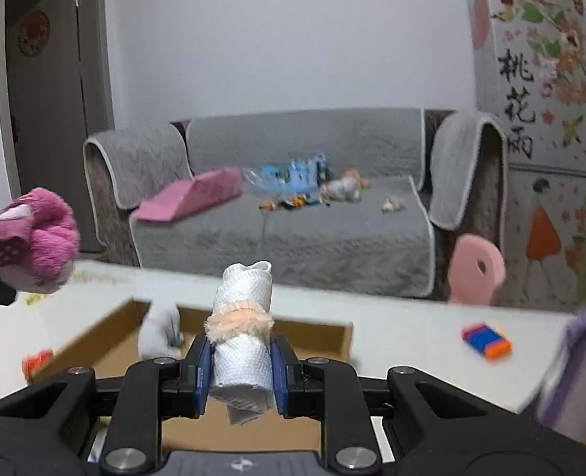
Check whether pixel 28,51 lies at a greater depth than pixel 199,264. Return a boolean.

true

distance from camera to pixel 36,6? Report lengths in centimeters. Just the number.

176.9

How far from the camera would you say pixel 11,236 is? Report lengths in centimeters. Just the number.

21.2

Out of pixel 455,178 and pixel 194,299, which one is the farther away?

pixel 455,178

